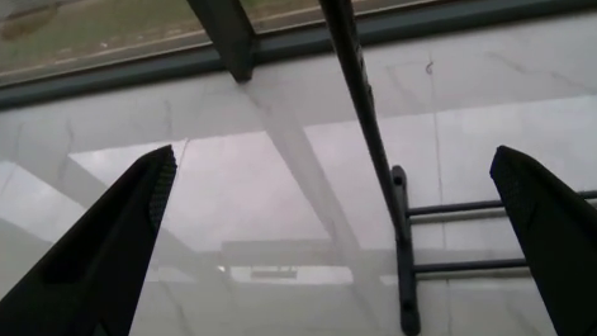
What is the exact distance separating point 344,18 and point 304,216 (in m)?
0.72

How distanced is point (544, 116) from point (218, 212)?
87.8 cm

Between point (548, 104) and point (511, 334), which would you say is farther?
point (548, 104)

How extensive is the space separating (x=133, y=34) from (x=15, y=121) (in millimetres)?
697

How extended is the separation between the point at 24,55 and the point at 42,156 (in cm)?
45.0

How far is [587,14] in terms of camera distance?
1.14 meters

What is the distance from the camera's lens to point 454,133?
1062mm

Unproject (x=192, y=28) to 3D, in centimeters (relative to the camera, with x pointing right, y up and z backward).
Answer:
(-37.5, 49.0, -144.0)

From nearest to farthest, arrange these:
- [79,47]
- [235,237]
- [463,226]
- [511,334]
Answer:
1. [511,334]
2. [463,226]
3. [235,237]
4. [79,47]

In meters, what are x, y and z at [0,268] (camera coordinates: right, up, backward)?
(-0.940, -0.317, -1.283)

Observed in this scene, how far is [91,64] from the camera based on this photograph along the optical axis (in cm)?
163.6

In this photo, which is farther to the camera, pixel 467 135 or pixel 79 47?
pixel 79 47

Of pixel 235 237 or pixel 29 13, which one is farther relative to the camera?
pixel 29 13

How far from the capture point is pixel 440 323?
2.732ft

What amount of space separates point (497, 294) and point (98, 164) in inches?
49.74

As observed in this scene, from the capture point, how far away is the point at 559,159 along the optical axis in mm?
945

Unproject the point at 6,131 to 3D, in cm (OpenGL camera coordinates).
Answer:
(-121.9, 15.4, -169.9)

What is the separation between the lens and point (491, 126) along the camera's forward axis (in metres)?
1.04

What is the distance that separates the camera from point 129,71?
1.56 metres

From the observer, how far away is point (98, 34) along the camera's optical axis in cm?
151.4

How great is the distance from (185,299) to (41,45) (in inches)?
48.09

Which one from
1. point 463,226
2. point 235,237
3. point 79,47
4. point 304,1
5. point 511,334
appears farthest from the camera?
point 79,47

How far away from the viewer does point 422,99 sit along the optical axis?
3.767 feet
